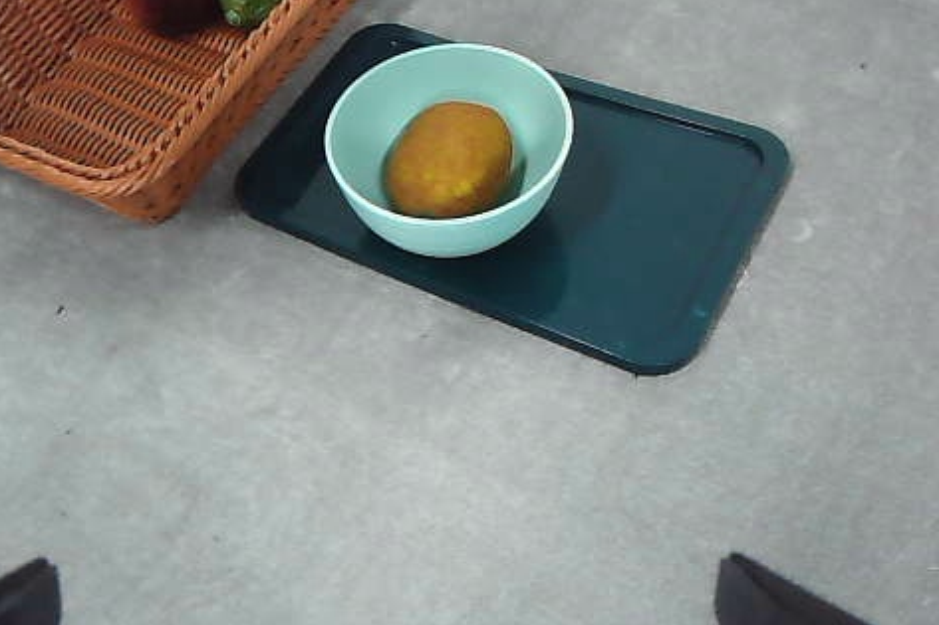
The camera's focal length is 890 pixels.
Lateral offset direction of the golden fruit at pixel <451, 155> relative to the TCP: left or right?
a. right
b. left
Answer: a
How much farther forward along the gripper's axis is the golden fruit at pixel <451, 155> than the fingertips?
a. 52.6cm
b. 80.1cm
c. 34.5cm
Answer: c
